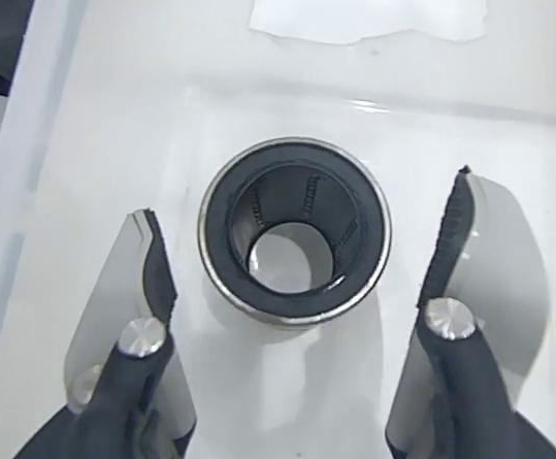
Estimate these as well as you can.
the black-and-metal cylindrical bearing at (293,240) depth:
19.9cm.
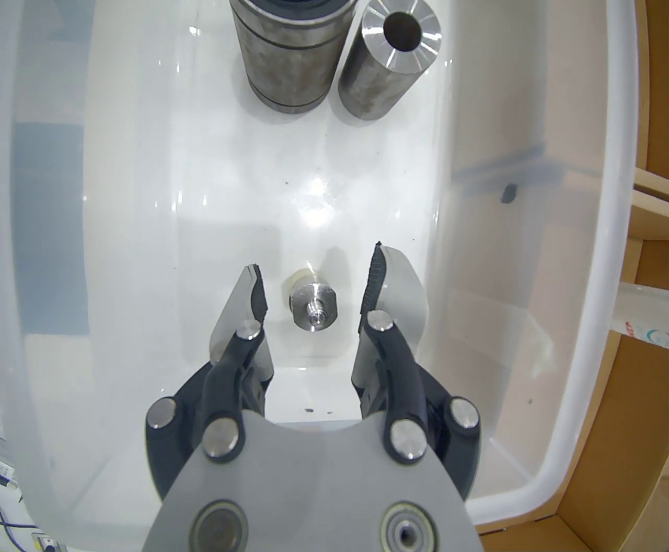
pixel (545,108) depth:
10.0cm.
